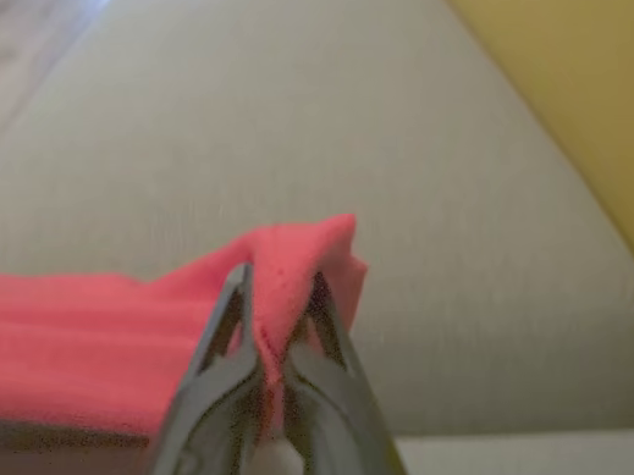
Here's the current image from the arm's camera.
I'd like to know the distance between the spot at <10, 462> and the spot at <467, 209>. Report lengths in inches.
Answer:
Approximately 13.2 in.
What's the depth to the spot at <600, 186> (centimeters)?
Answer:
Roughly 53.6 cm from the viewpoint.
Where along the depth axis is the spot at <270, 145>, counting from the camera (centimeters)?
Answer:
Roughly 50.1 cm from the viewpoint.
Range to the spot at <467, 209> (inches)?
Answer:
It's about 17.6 in away.
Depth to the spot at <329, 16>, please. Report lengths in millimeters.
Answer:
Depth: 762 mm.
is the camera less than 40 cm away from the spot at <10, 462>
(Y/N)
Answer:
Y
